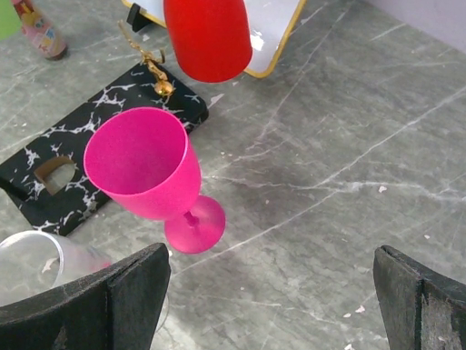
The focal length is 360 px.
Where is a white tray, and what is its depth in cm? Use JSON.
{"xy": [272, 11], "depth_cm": 46.7}
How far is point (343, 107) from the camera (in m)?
0.485
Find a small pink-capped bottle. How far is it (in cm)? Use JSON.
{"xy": [44, 37], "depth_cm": 51.9}
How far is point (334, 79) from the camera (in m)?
0.506
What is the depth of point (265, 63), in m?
0.479
